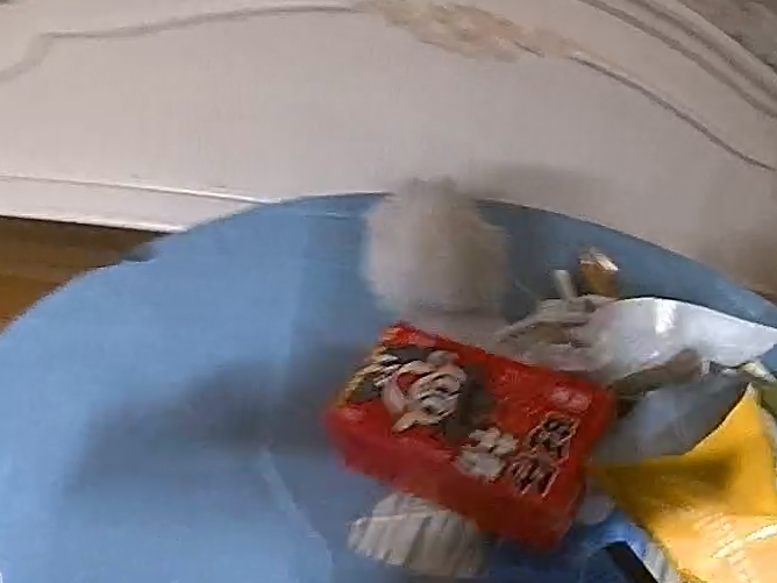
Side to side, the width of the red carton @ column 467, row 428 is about 53 mm.
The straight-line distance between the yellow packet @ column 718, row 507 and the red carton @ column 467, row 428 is 85 mm.
